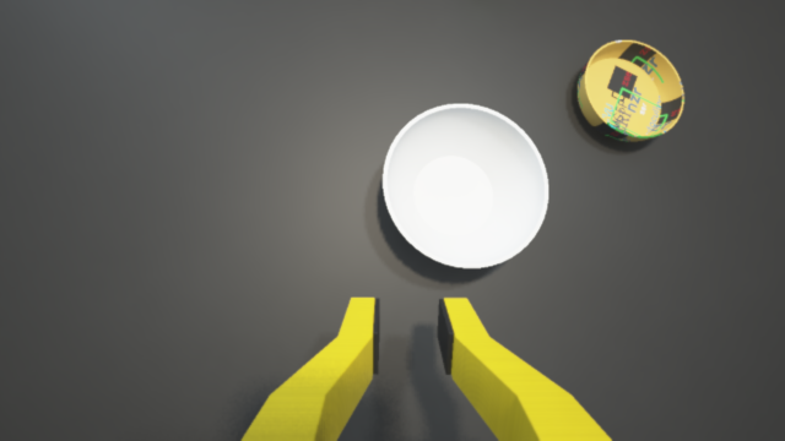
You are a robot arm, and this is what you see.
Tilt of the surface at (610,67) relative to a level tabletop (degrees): 0
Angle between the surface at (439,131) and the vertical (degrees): 37
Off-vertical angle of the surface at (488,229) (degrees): 47
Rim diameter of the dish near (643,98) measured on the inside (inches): 2.6
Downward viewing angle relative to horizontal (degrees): 78
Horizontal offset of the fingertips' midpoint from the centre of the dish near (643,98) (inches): 8.0
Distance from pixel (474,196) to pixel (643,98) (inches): 5.5
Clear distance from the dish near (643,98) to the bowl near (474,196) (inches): 2.3
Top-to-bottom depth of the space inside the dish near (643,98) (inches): 0.5
